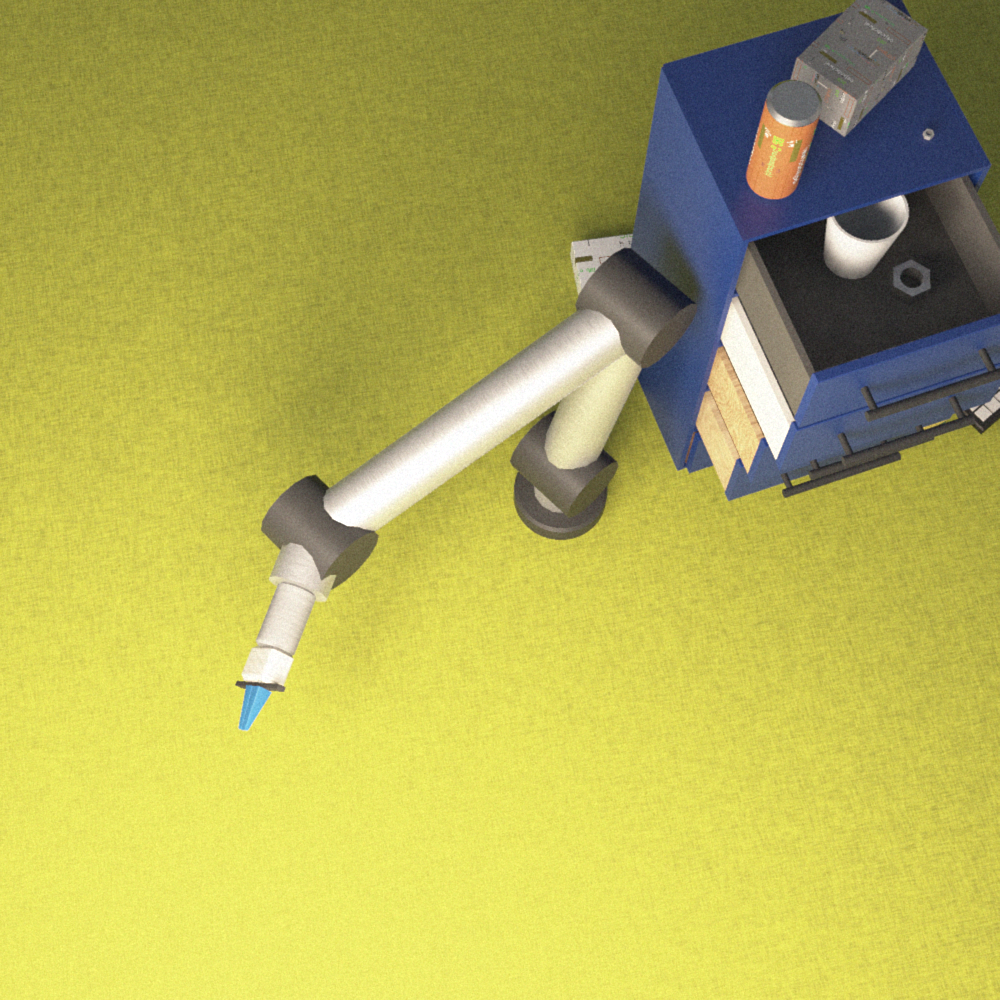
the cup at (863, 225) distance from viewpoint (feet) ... 6.1
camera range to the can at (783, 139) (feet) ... 5.4
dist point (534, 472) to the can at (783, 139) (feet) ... 2.0
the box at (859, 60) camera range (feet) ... 5.7
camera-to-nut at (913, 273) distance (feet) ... 6.0
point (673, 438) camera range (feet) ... 7.3
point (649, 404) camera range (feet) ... 7.5
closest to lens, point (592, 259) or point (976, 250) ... point (976, 250)
